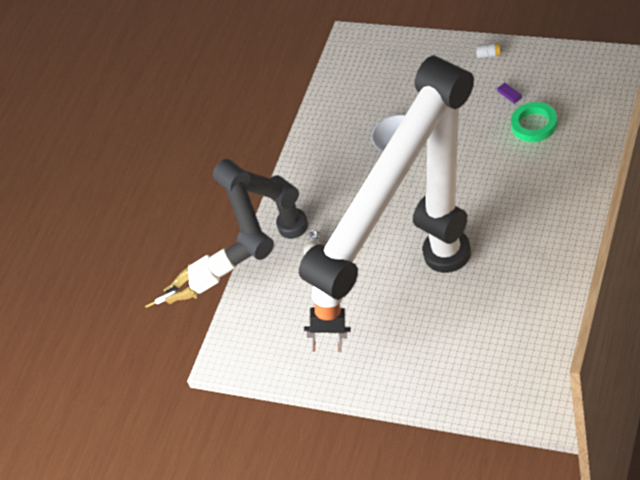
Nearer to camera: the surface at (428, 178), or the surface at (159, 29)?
surface at (428, 178)

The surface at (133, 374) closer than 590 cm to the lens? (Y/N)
Y

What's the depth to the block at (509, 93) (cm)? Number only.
370

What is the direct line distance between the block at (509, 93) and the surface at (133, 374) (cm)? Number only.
142

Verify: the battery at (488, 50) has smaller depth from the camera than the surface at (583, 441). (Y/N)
N

